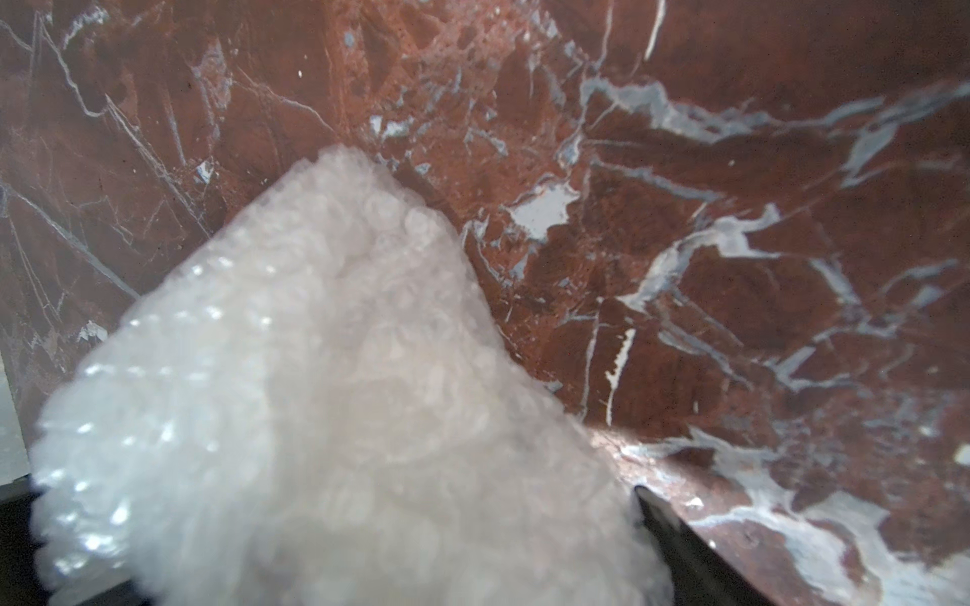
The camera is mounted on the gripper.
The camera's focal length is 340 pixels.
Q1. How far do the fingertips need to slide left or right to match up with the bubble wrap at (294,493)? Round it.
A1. 4 cm left

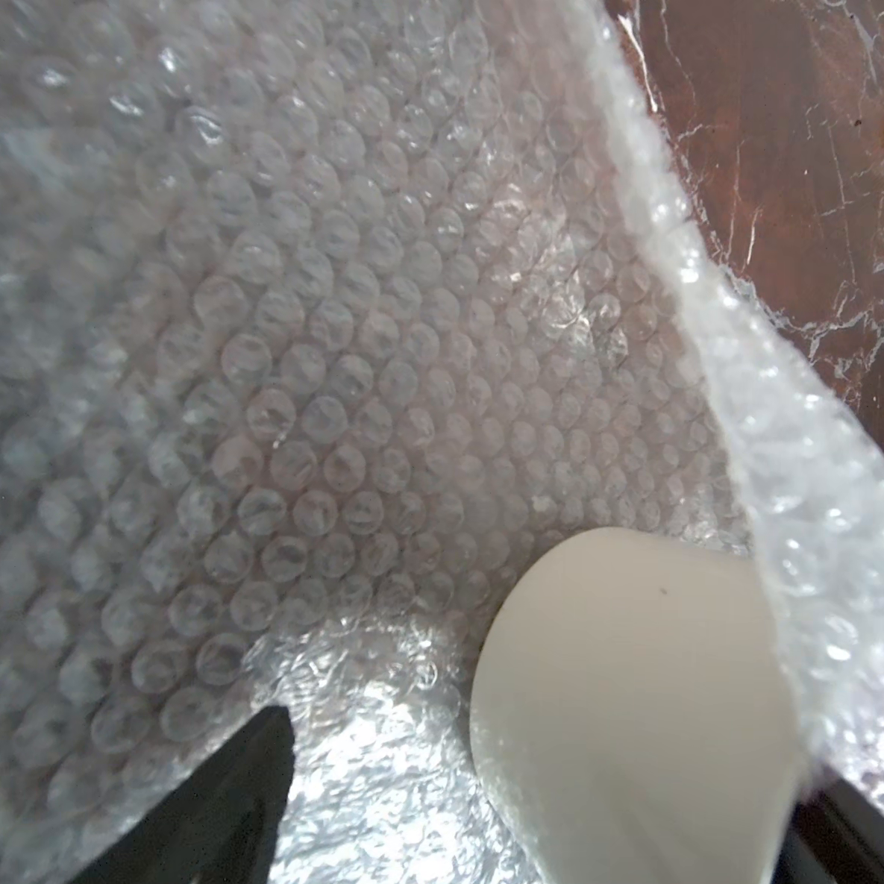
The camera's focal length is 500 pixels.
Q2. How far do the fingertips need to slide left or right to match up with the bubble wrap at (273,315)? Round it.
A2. 5 cm left

